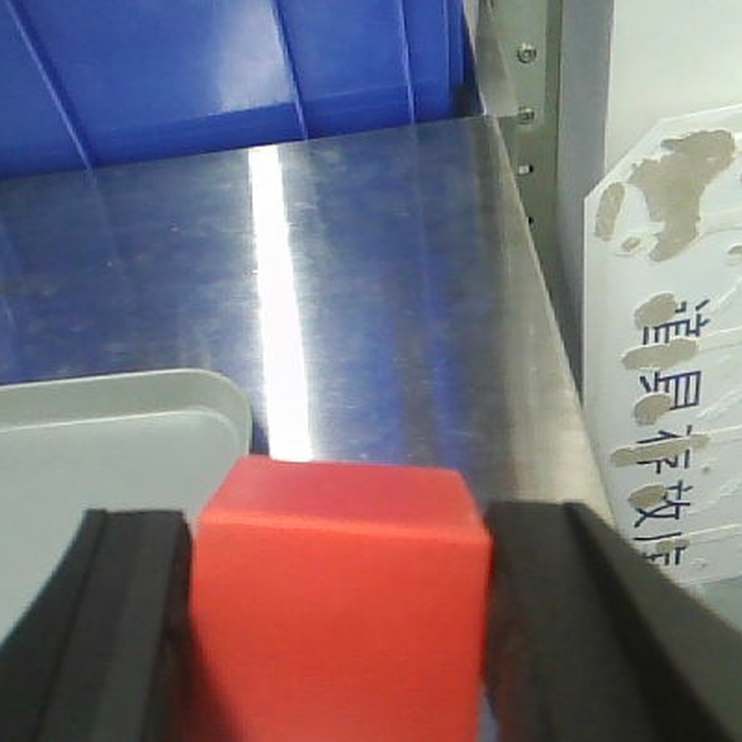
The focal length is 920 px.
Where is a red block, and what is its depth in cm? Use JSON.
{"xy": [340, 583], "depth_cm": 10.2}
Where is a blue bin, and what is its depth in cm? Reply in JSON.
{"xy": [104, 36], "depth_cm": 49.3}
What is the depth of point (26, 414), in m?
0.392
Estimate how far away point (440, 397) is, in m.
0.376
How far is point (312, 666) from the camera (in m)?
0.103
